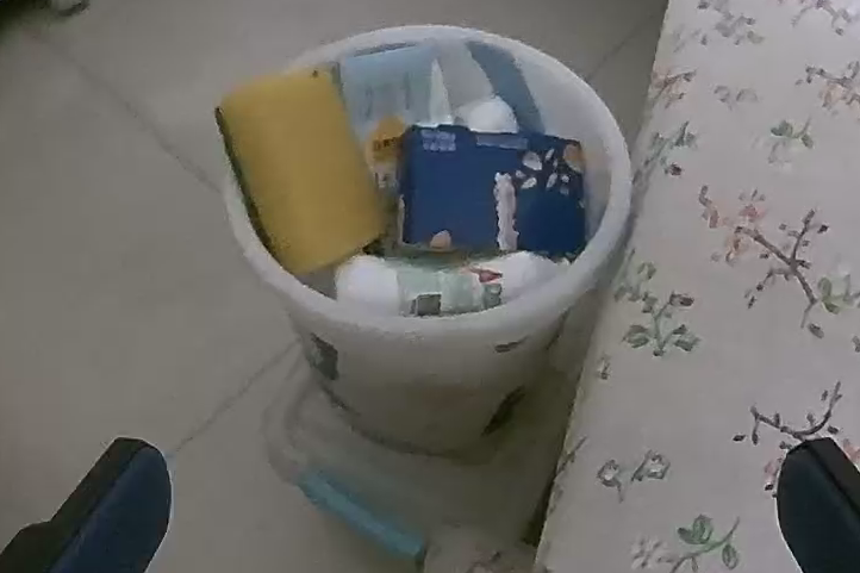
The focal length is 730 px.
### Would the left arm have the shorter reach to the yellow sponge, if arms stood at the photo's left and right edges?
yes

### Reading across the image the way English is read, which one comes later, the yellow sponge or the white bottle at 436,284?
the white bottle

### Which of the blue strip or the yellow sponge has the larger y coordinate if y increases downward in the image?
the blue strip

